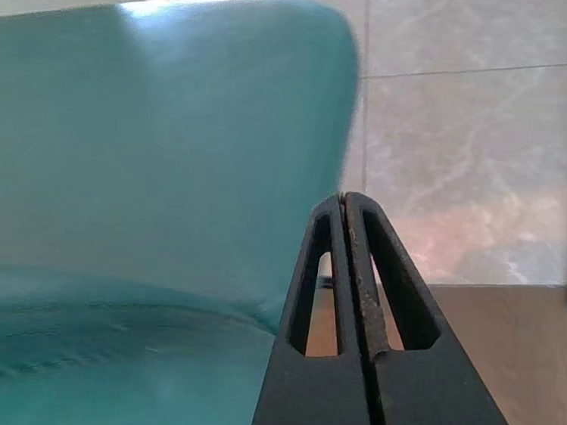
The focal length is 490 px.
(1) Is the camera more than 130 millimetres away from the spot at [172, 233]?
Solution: yes
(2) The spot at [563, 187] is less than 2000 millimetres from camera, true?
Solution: yes
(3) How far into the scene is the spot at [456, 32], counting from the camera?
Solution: 1350 millimetres
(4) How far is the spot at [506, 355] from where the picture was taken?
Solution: 801 millimetres
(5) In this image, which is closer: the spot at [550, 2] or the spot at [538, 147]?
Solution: the spot at [538, 147]
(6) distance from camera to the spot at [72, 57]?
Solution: 372 millimetres
